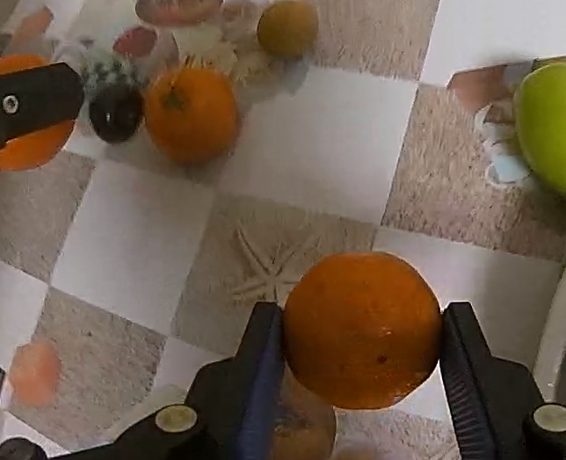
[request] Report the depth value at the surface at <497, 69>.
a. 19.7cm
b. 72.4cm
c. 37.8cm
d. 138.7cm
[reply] a
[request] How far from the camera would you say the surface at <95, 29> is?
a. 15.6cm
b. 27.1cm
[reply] b
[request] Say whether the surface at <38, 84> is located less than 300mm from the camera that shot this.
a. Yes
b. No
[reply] a
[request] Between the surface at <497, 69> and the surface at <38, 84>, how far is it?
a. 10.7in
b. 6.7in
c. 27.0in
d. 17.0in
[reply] b
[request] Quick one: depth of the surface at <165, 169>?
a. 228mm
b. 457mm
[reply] a
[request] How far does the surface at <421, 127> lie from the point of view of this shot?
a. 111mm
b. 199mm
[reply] b
